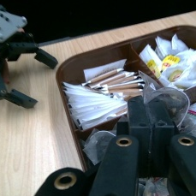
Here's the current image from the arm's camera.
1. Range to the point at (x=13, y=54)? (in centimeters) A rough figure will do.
approximately 33cm
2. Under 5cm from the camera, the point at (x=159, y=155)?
no
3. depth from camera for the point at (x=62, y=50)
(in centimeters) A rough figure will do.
approximately 41cm
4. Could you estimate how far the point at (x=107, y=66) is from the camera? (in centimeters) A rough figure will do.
approximately 29cm
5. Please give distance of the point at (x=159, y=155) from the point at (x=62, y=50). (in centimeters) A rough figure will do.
approximately 37cm
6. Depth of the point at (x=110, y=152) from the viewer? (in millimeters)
approximately 66mm
